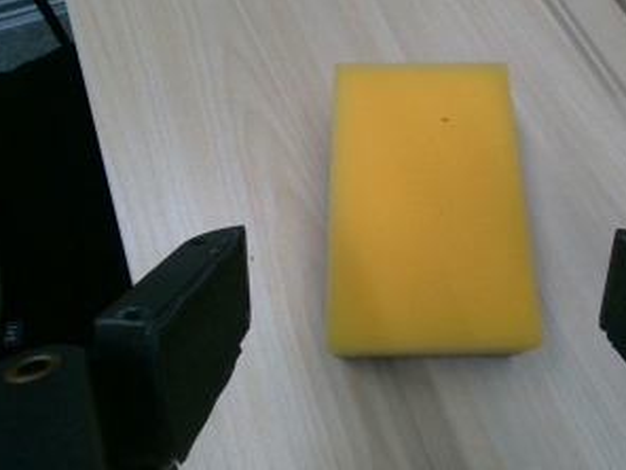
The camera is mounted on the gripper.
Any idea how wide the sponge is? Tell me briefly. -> 6.7 cm or so.
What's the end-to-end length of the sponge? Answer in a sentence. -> I'd put the sponge at 10.8 cm.
